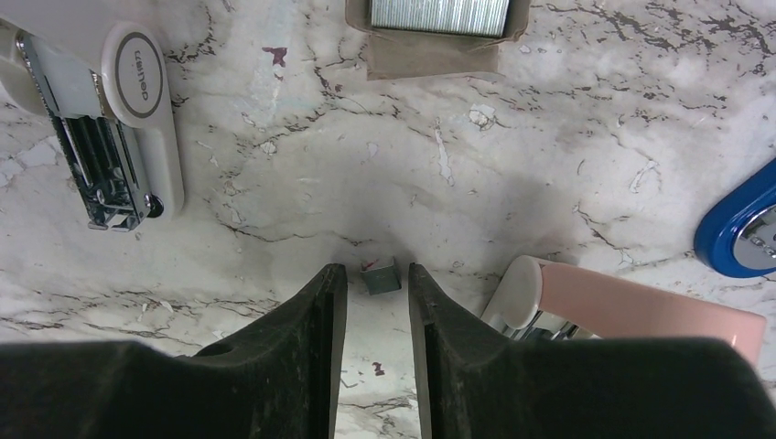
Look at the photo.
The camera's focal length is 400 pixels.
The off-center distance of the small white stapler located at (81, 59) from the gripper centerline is 6.1 cm to the left.
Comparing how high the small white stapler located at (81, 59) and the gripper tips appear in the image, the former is higher.
